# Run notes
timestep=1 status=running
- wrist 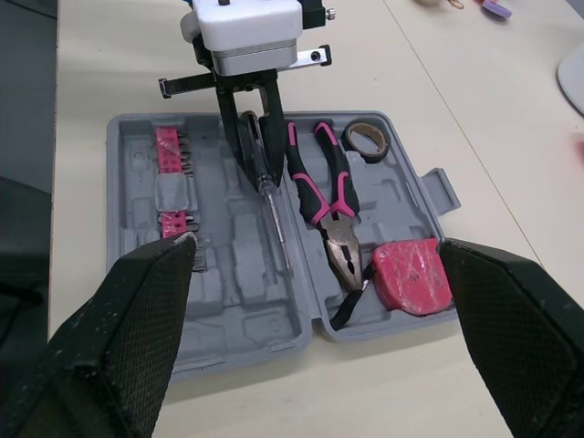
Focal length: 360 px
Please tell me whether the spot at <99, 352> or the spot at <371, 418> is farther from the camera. Between the spot at <99, 352> and the spot at <371, 418>, the one lying at greater depth is the spot at <371, 418>.
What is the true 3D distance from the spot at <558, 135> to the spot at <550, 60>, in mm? The spot at <558, 135> and the spot at <550, 60> are 162mm apart.
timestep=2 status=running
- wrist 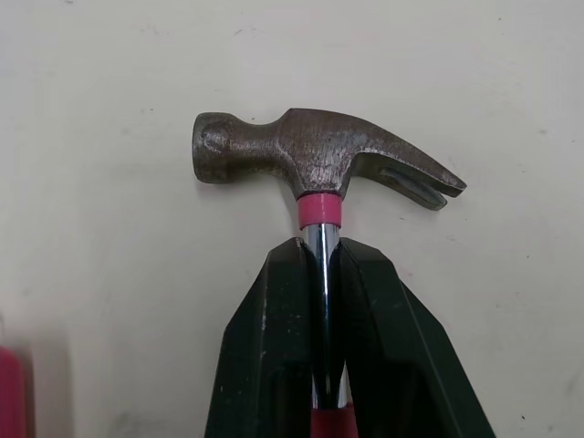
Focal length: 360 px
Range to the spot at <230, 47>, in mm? The spot at <230, 47> lies at roughly 127mm from the camera.
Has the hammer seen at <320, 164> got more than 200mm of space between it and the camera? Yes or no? No
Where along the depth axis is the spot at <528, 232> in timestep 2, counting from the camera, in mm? The z-distance from the camera to the spot at <528, 232> in timestep 2 is 110mm.
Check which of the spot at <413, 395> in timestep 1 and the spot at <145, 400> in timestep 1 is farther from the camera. Between the spot at <413, 395> in timestep 1 and the spot at <145, 400> in timestep 1, the one lying at greater depth is the spot at <413, 395> in timestep 1.
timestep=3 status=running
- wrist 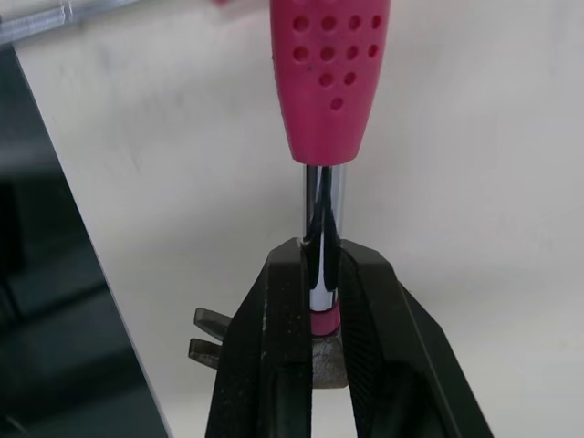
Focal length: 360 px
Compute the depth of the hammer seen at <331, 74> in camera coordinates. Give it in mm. The hammer seen at <331, 74> appears at a camera distance of 70mm.
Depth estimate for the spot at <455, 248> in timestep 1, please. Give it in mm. Measured from the camera, the spot at <455, 248> in timestep 1 is 93mm away.
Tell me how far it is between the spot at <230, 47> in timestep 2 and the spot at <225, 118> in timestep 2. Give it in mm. The 3D distance between the spot at <230, 47> in timestep 2 and the spot at <225, 118> in timestep 2 comes to 40mm.
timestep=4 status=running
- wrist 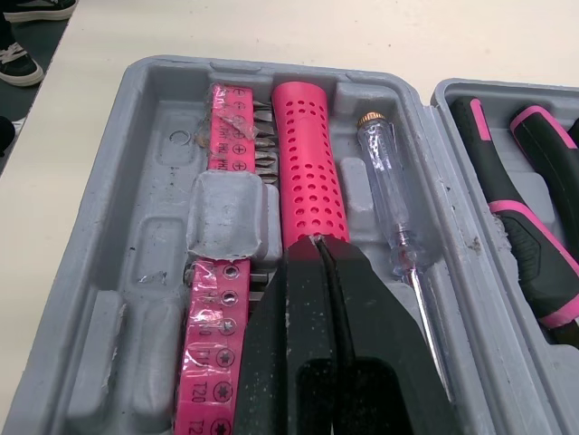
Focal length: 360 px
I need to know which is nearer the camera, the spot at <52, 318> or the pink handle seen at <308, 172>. In this photo, of the spot at <52, 318> and the pink handle seen at <308, 172>, the one closer to the camera is the spot at <52, 318>.
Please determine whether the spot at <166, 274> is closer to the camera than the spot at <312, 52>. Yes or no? Yes
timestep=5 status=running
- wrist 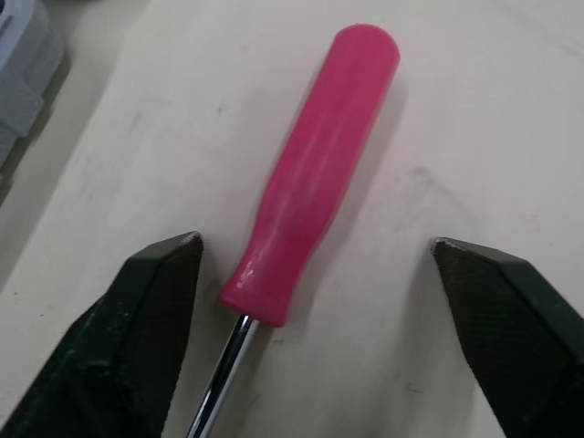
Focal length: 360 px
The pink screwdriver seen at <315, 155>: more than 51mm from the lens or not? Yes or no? Yes
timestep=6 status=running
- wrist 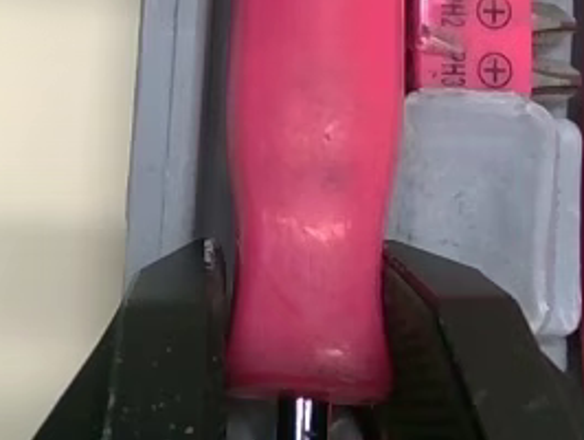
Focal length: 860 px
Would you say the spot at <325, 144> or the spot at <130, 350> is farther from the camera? Of the spot at <325, 144> and the spot at <130, 350>, the more distant from the viewpoint is the spot at <325, 144>.
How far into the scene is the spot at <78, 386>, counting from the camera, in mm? The estimated depth of the spot at <78, 386> from the camera is 72mm.
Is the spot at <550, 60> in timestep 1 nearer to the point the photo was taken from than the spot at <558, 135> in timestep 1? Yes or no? No
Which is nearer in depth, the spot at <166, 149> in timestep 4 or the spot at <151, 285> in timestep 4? Of the two, the spot at <166, 149> in timestep 4 and the spot at <151, 285> in timestep 4, the one nearest the camera is the spot at <151, 285> in timestep 4.
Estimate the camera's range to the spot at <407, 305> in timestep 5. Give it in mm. The distance between the lens and the spot at <407, 305> in timestep 5 is 96mm.
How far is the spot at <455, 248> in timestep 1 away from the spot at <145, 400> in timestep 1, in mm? The distance separating the spot at <455, 248> in timestep 1 and the spot at <145, 400> in timestep 1 is roughly 80mm.
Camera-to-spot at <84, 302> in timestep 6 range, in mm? Along the camera's viewing axis, the spot at <84, 302> in timestep 6 is 119mm out.
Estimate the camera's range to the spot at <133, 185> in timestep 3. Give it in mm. The depth of the spot at <133, 185> in timestep 3 is 145mm.
